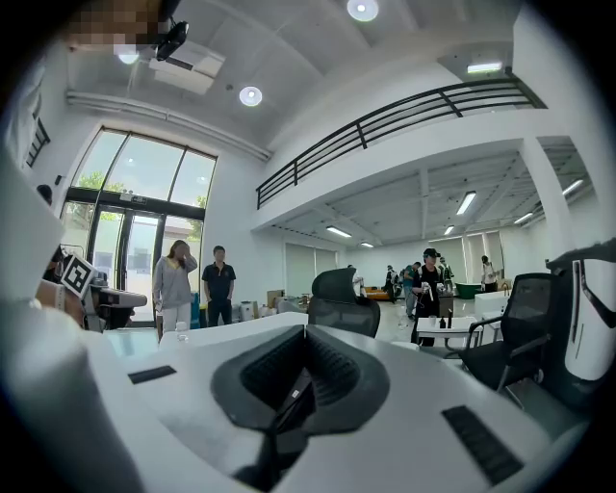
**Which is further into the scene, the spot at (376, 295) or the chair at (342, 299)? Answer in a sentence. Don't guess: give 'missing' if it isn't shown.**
From the camera's viewpoint, the farther of the spot at (376, 295) and the chair at (342, 299) is the spot at (376, 295).

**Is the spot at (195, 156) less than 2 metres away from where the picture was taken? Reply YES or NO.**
NO

